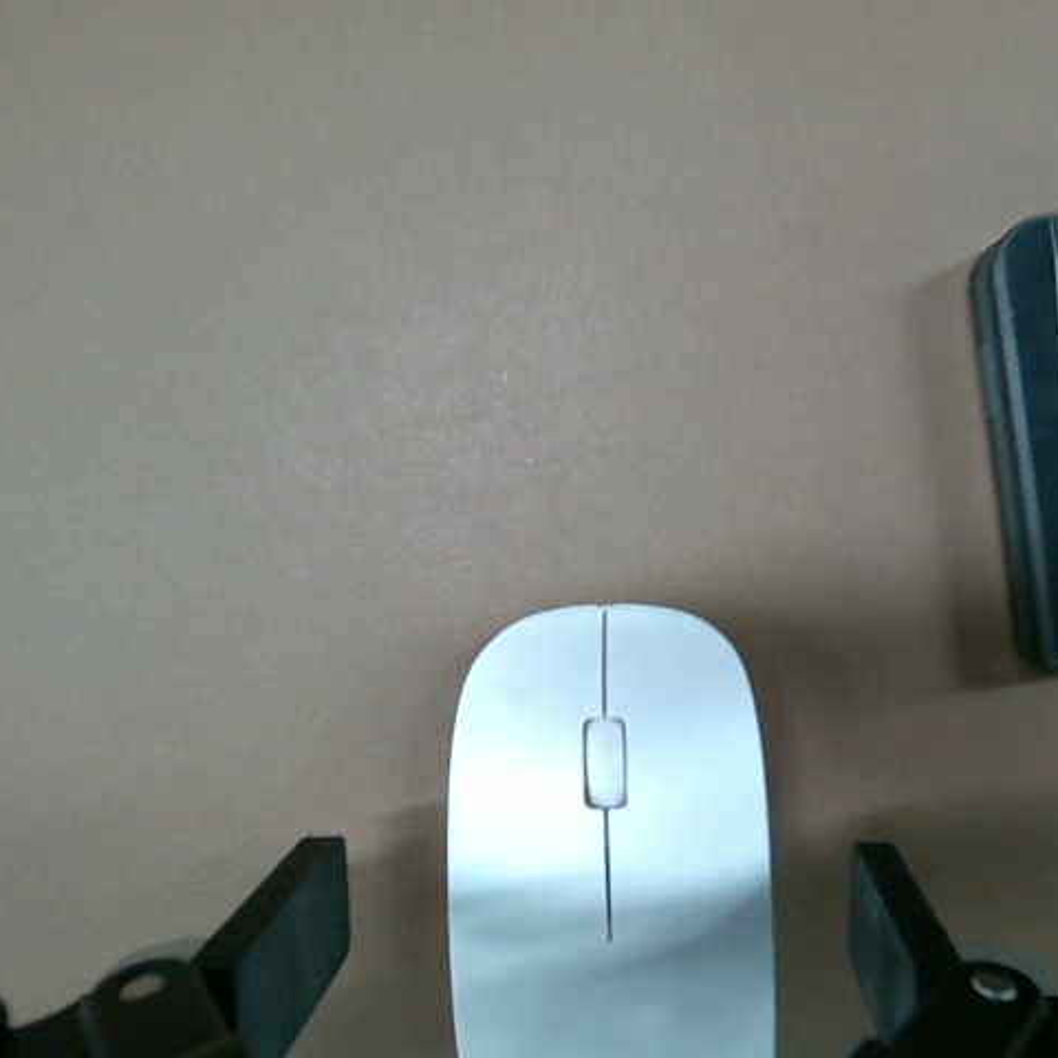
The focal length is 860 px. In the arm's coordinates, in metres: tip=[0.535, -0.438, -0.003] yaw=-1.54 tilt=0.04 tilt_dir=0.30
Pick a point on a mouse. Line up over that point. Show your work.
Mouse: pixel (611, 862)
Where the gripper would land: (601, 861)
Gap right in the picture ≈ 0.003 m
Gap up in the picture ≈ 0.009 m
Picture right, in the arm's axes = (cos(yaw), sin(yaw)) = (cos(-1.54), sin(-1.54)) = (0.031, -1.000)
Picture up, in the arm's axes = (-sin(yaw), cos(yaw)) = (1.000, 0.031)
Move = gap right · picture right + gap up · picture up = 0.003 · (0.031, -1.000) + 0.009 · (1.000, 0.031) = (0.009, -0.003) m
New position = tip + move = (0.535, -0.438) + (0.009, -0.003) = (0.544, -0.441) m
Distance to move = √(0.009² + (-0.003)²) = 0.009 m
Lined up before the move (within 0.02 m)? 0.009 < 0.02, so yes
